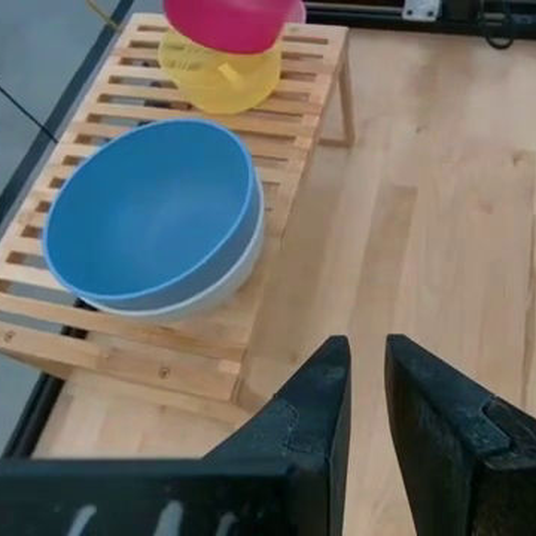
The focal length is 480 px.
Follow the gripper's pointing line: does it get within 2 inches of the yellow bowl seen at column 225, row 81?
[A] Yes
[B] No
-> [B] No
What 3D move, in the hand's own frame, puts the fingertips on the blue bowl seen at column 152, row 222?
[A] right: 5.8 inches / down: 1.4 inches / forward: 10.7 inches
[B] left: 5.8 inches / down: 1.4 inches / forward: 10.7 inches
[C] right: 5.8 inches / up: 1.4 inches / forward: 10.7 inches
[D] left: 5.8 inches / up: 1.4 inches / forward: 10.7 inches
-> [B] left: 5.8 inches / down: 1.4 inches / forward: 10.7 inches
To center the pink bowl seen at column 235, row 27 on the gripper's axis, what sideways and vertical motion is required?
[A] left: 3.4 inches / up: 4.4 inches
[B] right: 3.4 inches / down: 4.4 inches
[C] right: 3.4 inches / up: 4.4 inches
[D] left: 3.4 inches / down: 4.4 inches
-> [A] left: 3.4 inches / up: 4.4 inches
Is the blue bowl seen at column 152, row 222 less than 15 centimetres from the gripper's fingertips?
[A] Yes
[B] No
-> [B] No
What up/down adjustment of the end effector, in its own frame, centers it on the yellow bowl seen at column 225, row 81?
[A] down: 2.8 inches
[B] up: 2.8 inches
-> [B] up: 2.8 inches
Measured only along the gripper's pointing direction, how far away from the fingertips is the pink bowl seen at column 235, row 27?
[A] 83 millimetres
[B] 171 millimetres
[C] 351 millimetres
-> [C] 351 millimetres
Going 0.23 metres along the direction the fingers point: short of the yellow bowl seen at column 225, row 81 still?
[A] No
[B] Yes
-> [B] Yes
